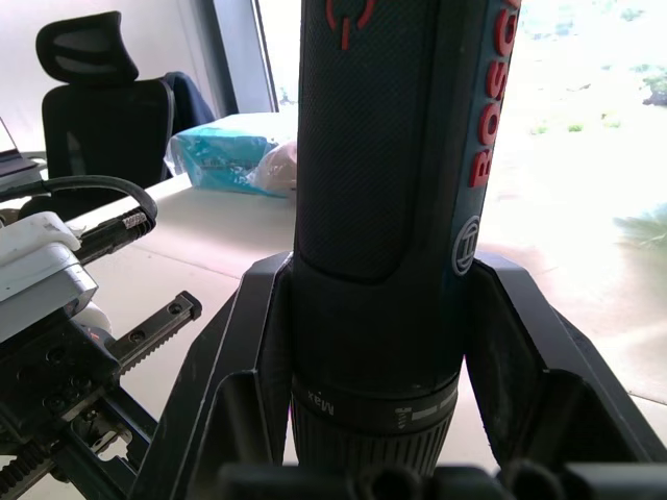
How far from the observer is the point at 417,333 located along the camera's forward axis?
2.85 inches

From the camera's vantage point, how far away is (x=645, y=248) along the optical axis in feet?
1.125

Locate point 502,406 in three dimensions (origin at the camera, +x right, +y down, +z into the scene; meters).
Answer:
(0.029, 0.027, 0.068)

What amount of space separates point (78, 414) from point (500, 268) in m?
0.132

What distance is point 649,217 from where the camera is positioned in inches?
15.12

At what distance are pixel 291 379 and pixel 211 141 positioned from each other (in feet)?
1.880

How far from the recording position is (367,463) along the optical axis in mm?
83

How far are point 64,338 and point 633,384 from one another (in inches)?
11.07

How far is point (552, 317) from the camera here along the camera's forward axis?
0.214 feet

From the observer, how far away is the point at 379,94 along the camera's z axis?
0.060 metres

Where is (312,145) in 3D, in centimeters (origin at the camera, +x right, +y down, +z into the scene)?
(-0.3, -1.7, 6.8)

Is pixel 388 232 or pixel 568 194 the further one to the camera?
pixel 568 194

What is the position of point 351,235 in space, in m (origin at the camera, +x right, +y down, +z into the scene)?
(0.003, -0.002, 0.068)

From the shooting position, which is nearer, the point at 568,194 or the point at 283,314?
the point at 283,314

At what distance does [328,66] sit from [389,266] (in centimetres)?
3.3

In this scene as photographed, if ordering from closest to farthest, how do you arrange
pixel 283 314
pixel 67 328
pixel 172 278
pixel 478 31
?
pixel 478 31 < pixel 283 314 < pixel 67 328 < pixel 172 278

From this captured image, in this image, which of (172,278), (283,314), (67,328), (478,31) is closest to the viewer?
(478,31)

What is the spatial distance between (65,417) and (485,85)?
144 mm

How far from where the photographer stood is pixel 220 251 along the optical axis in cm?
46.0

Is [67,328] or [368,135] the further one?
[67,328]

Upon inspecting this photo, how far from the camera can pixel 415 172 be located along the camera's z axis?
0.062 meters

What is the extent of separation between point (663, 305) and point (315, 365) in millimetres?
311

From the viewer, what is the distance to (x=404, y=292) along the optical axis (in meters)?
0.069
